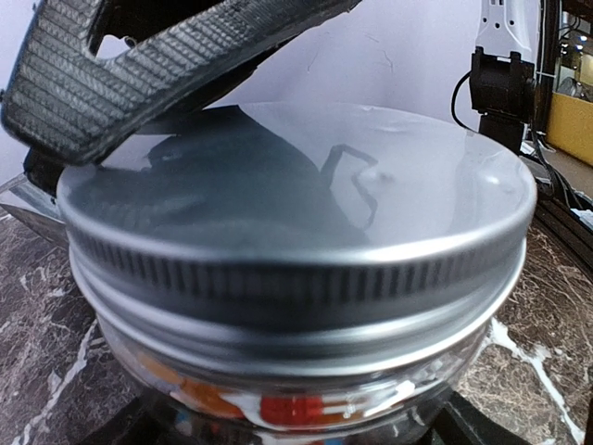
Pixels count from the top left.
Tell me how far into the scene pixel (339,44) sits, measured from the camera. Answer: 0.496 meters
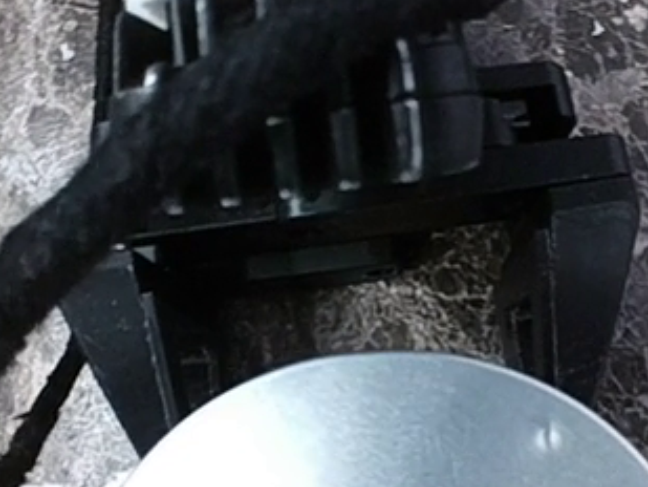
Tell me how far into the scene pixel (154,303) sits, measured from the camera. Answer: 0.138 meters
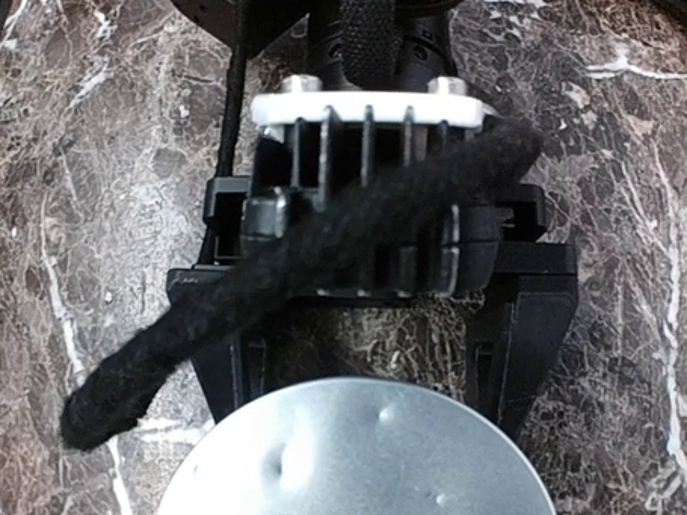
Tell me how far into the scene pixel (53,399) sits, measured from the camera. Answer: 0.197 meters
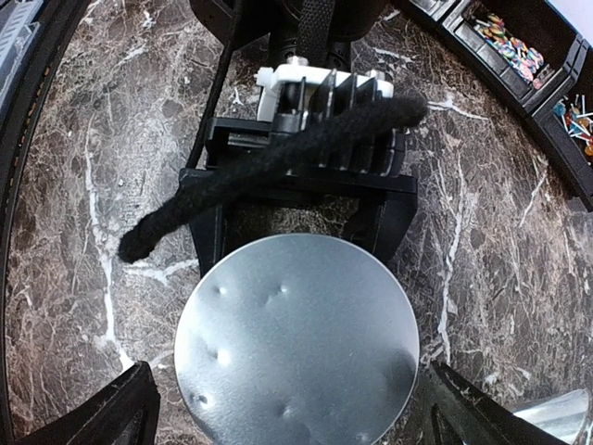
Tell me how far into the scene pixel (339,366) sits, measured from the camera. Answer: 0.097 meters
